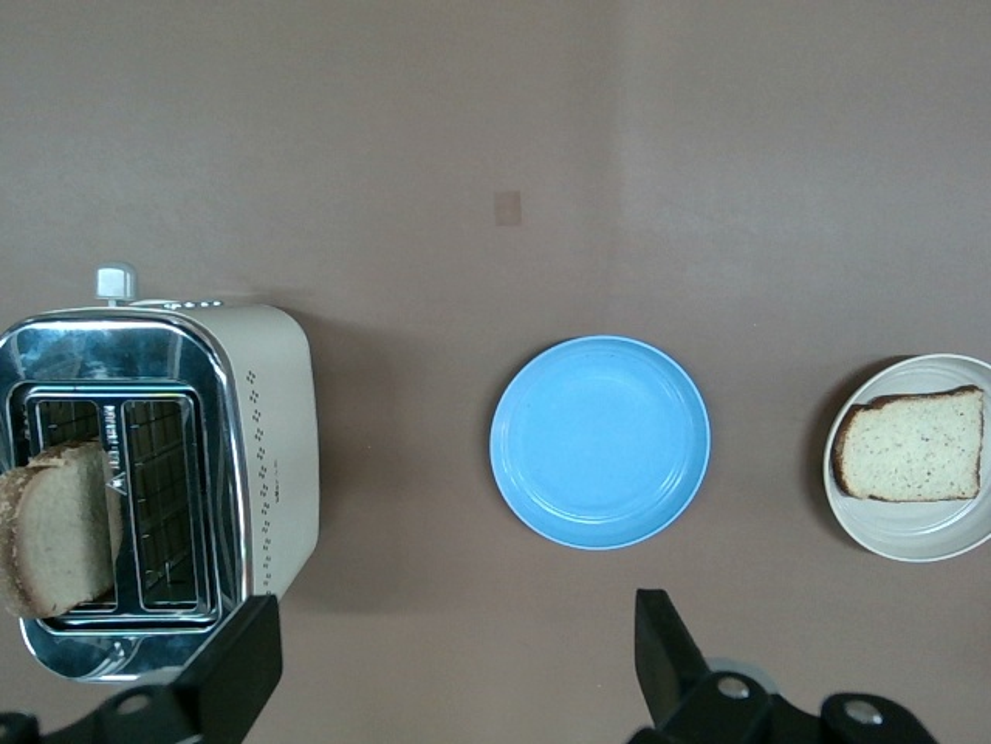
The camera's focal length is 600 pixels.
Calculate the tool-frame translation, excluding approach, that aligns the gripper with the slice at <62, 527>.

258 mm left, then 46 mm down

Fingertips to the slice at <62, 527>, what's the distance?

~327 mm

